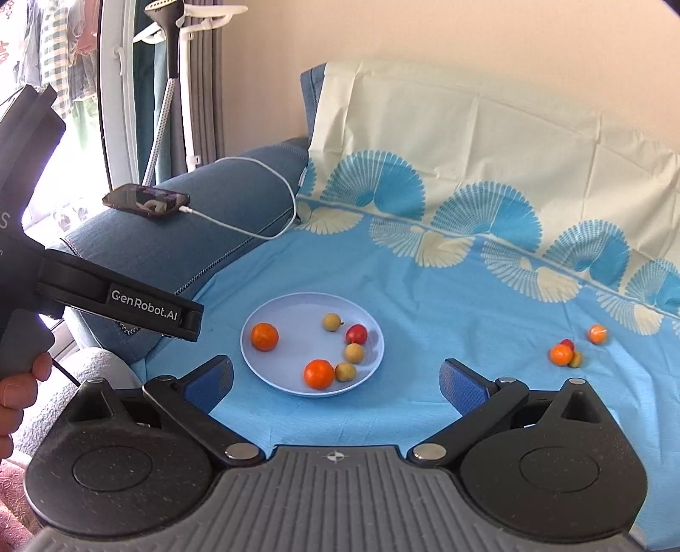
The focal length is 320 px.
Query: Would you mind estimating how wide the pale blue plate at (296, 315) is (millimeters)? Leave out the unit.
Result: 198
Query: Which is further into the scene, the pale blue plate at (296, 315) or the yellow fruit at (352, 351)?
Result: pale blue plate
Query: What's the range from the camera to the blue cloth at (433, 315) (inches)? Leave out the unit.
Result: 20.7
